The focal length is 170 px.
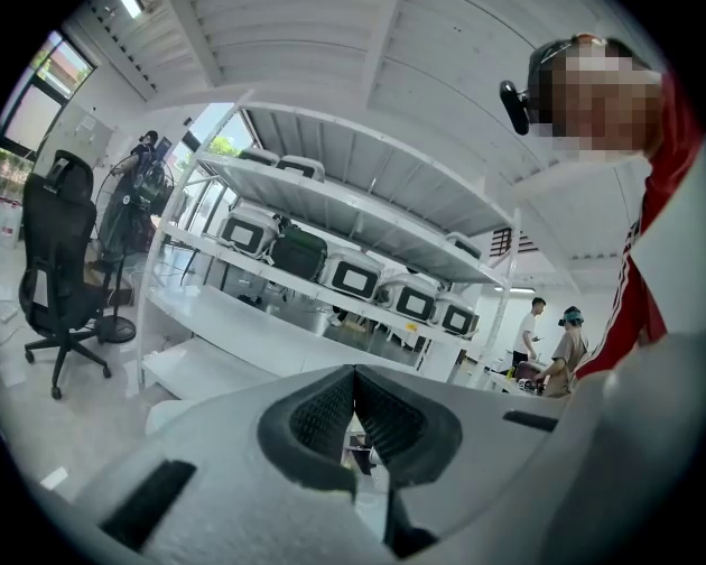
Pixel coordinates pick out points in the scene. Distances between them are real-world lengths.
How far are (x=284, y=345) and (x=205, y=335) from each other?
15.90 inches

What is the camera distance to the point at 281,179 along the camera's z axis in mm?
648

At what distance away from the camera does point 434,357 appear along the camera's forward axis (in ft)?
4.367

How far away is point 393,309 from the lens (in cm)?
90.3

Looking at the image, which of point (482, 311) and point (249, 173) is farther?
point (482, 311)

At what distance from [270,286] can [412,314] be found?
3898 mm

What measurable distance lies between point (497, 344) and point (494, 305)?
1.051 metres

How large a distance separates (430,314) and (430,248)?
0.391m

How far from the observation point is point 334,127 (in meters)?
0.737

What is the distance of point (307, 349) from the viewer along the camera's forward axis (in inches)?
37.06

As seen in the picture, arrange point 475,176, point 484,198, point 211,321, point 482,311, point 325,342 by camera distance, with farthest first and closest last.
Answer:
1. point 482,311
2. point 475,176
3. point 325,342
4. point 484,198
5. point 211,321

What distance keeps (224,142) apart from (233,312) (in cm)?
541.5

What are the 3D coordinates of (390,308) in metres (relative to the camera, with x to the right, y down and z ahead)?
(0.207, 0.146, 0.915)

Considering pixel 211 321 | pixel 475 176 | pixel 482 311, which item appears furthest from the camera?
pixel 482 311

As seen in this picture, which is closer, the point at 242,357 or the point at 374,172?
the point at 242,357

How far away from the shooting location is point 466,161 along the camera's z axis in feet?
4.466

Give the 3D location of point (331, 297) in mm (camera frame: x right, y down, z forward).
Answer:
(-90, 62, 686)

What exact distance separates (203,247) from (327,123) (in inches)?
34.96

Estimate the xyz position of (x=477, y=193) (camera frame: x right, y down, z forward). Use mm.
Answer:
(730, -517, 787)

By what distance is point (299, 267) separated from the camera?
2.839 feet

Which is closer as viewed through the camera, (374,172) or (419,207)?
(374,172)

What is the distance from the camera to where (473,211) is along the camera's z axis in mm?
960

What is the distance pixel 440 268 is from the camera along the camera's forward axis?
113.8cm
